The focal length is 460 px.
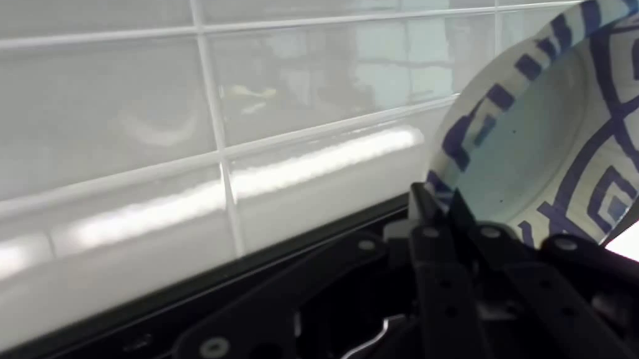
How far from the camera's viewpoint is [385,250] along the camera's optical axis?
0.120m

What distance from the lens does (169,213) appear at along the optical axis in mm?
380

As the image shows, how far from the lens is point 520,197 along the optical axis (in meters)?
0.225

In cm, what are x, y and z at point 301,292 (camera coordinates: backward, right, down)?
(-10.1, -0.4, 2.5)

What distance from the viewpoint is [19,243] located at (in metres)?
0.327

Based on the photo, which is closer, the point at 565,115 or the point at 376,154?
the point at 565,115

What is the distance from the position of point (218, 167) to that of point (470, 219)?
0.293 meters

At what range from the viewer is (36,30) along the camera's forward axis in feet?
1.018

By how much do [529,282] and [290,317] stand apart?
0.168 ft

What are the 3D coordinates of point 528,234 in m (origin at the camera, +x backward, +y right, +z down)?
(-0.223, 0.105, 0.028)

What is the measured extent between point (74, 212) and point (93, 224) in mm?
16

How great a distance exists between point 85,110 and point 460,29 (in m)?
0.411

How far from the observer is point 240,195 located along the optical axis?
1.350 ft

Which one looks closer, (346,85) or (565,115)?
(565,115)

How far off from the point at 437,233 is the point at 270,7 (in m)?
0.326

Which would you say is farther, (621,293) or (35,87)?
(35,87)

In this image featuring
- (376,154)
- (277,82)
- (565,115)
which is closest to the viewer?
(565,115)

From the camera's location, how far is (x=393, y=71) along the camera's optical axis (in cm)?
48.6

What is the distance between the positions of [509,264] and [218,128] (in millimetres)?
319

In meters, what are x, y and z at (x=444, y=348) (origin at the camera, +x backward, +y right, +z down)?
(-0.075, 0.021, 0.028)

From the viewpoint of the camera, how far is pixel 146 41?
34.6 cm

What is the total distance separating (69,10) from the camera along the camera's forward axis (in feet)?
1.042

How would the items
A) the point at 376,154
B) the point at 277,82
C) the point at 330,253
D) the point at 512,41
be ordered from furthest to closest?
the point at 512,41
the point at 376,154
the point at 277,82
the point at 330,253
